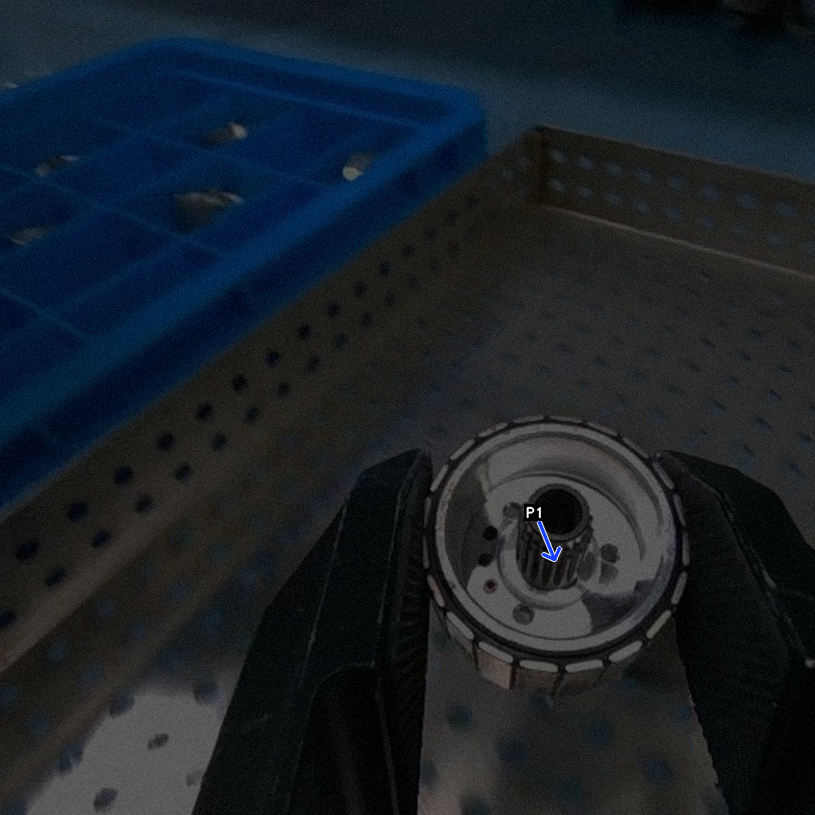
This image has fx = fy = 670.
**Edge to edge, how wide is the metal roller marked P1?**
3.1 cm.

